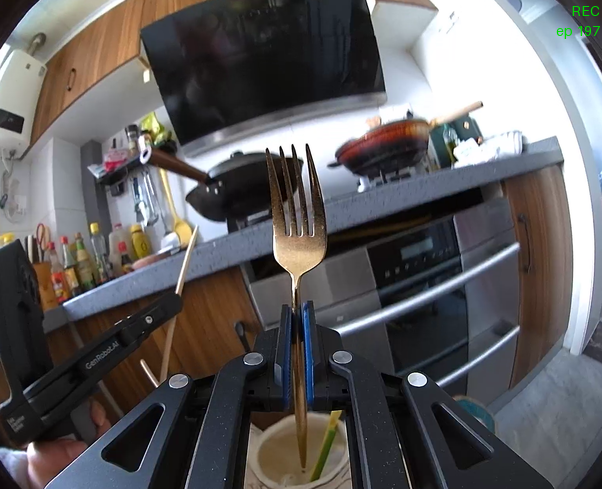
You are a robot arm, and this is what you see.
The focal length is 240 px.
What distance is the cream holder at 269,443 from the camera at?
145 millimetres

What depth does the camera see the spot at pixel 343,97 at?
861 millimetres

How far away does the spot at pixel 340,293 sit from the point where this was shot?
387 millimetres

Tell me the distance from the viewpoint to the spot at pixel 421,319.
401 millimetres

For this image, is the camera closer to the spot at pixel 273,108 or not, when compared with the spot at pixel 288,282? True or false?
false

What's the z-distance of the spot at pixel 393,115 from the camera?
929 millimetres

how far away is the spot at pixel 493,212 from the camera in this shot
400 millimetres

